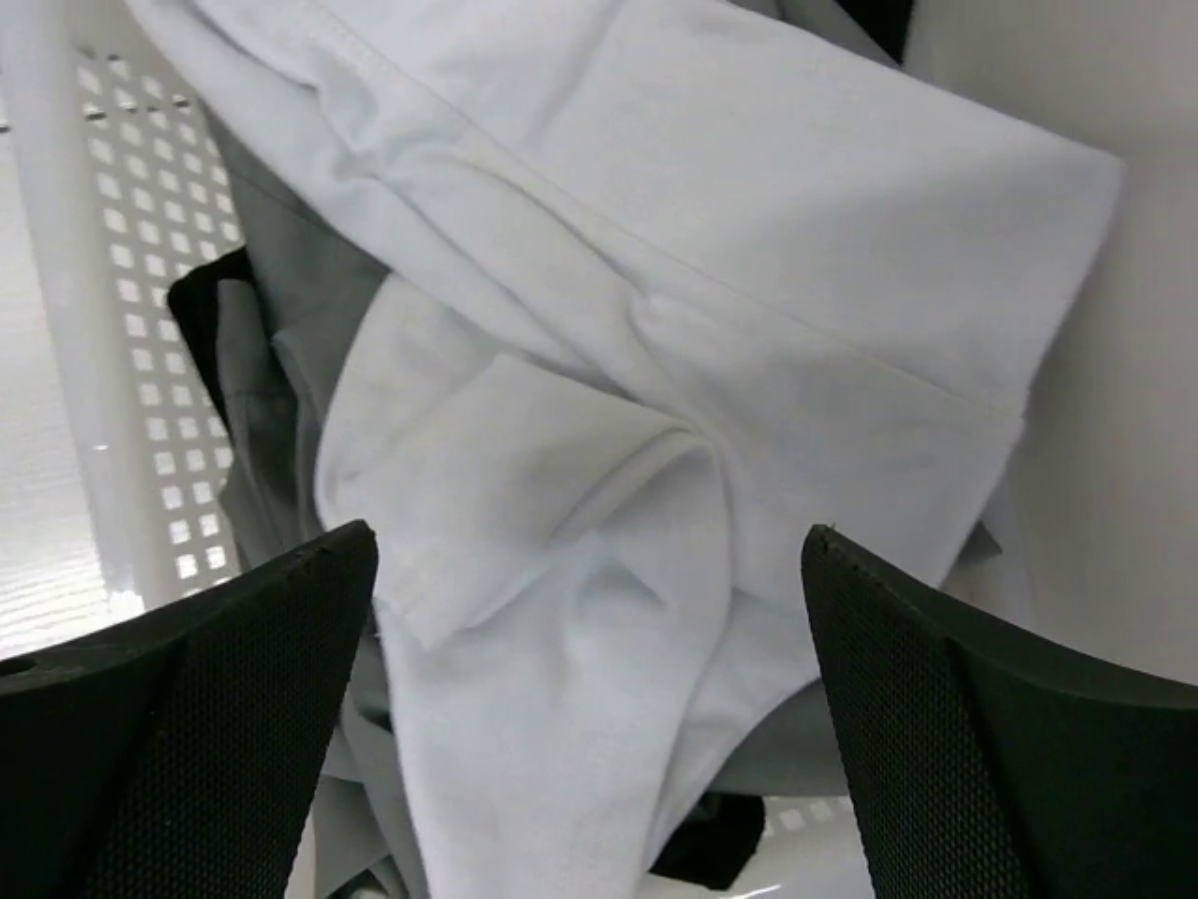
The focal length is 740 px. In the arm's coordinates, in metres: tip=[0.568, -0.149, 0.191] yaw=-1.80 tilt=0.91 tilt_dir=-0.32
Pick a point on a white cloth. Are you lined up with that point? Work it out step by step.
White cloth: pixel (730, 289)
Spot straight below the gripper: (572, 521)
Offset right in the picture ≈ 0.044 m
Offset up in the picture ≈ 0.066 m
Picture right, in the arm's axes = (cos(yaw), sin(yaw)) = (cos(-1.80), sin(-1.80)) = (-0.227, -0.974)
Picture up, in the arm's axes = (-sin(yaw), cos(yaw)) = (0.974, -0.227)
Move = offset right × picture right + offset up × picture up = 0.044 × (-0.227, -0.974) + 0.066 × (0.974, -0.227) = (0.054, -0.058) m
New position = tip + move = (0.568, -0.149) + (0.054, -0.058) = (0.622, -0.207) m
Length of the move = √(0.054² + (-0.058)²) = 0.079 m
Lined up (within 0.02 m)? 0.079 ≥ 0.02, so no
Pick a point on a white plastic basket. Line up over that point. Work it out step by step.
White plastic basket: pixel (118, 160)
Spot straight below the gripper: (572, 521)
Offset right in the picture ≈ -0.132 m
Offset up in the picture ≈ 0.103 m
Picture right, in the arm's axes = (cos(yaw), sin(yaw)) = (cos(-1.80), sin(-1.80)) = (-0.227, -0.974)
Picture up, in the arm's axes = (-sin(yaw), cos(yaw)) = (0.974, -0.227)
Move = offset right × picture right + offset up × picture up = -0.132 × (-0.227, -0.974) + 0.103 × (0.974, -0.227) = (0.130, 0.105) m
New position = tip + move = (0.568, -0.149) + (0.130, 0.105) = (0.698, -0.044) m
Length of the move = √(0.130² + 0.105²) = 0.167 m
Lined up to begin with (within 0.02 m)? 0.167 ≥ 0.02, so no
